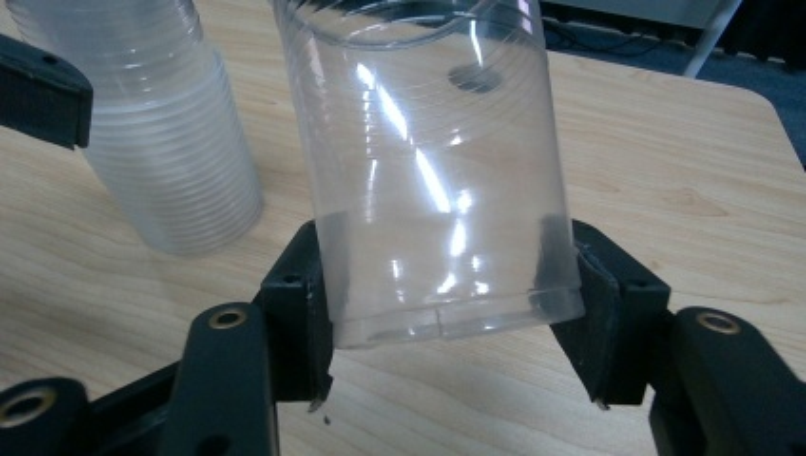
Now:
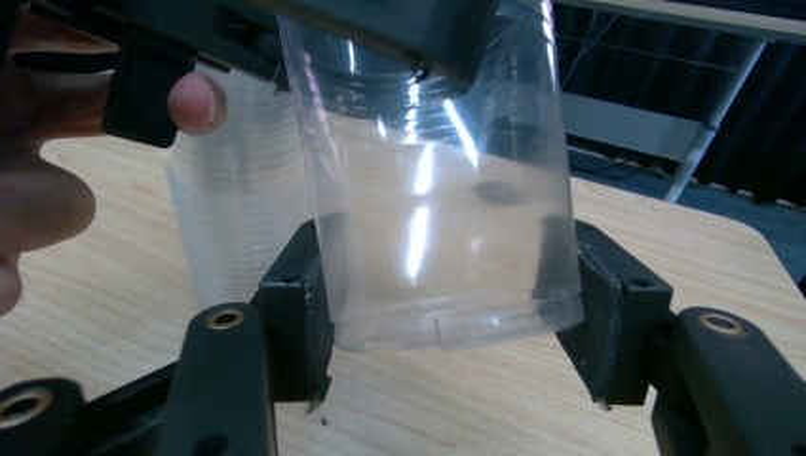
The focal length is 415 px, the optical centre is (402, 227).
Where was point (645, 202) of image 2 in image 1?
[641, 75]
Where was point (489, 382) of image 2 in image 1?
hidden
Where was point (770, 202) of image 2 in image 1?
[802, 68]
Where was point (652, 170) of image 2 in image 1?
[673, 42]
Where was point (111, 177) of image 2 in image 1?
hidden
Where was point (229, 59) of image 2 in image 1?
moved
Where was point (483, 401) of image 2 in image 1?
hidden
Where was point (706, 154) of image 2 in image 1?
[734, 19]
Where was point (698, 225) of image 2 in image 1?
[698, 97]
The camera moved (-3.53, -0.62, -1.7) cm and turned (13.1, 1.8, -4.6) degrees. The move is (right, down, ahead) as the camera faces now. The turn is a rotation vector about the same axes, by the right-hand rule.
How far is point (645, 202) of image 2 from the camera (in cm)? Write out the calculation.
Match in image 1: (641, 75)
Lens distortion: small
With the camera's turn undone = (641, 75) rotated by (-13.1, -1.8, 4.6) degrees = (620, 195)
Shift in x = 620 − 645 = -25 px
Pixels from centre = 620 − 402 = 218 px
Depth = (focal length × move right − pixels from centre × move ahead) / shift = (415 × (-3.53) − 218 × (-1.7)) / (-25) = (-1464.95 − (-370.6)) / (-25) = -1094.35 / (-25) = 43.8 cm
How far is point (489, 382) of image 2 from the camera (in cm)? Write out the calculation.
Match in image 1: hidden, so can't triangulate
Depth ≈ 22.7 cm
